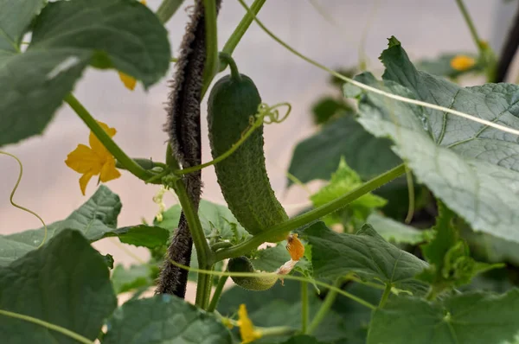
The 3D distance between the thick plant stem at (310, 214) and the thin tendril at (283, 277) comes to 1.7 inches.
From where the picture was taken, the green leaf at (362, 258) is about 21.9 inches away.
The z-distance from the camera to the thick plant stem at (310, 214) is 20.6 inches.
